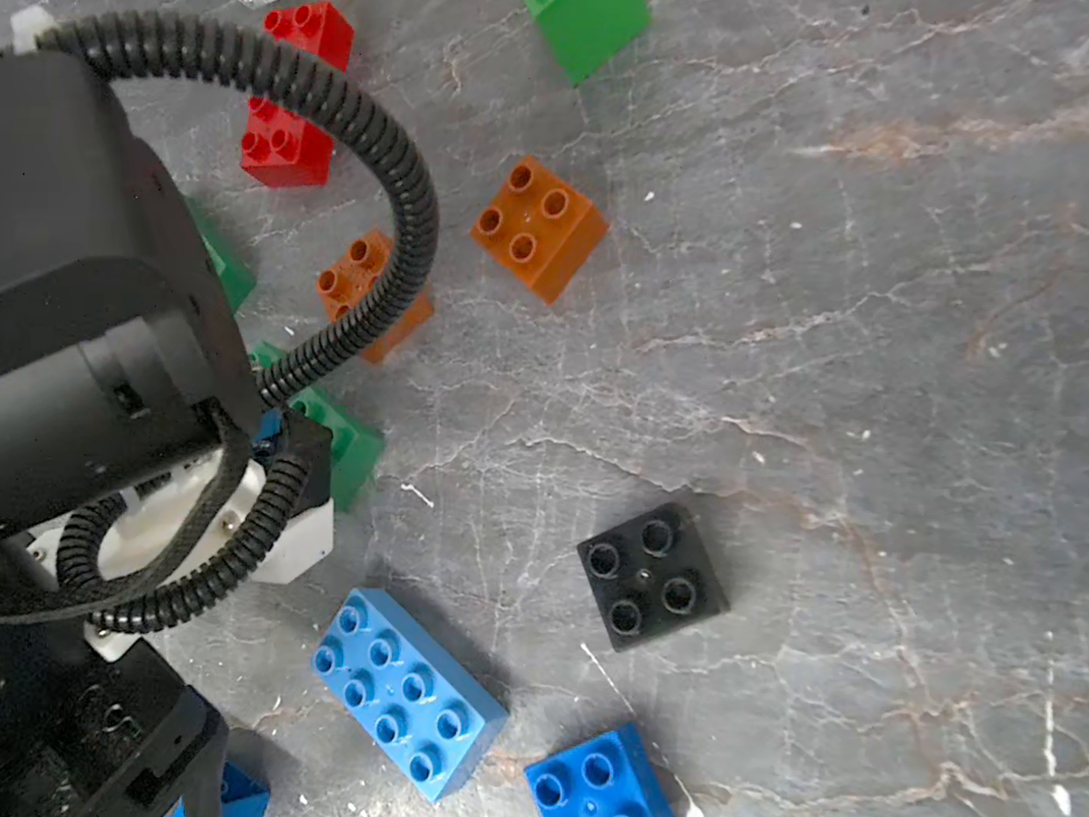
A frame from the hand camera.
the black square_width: 34 millimetres
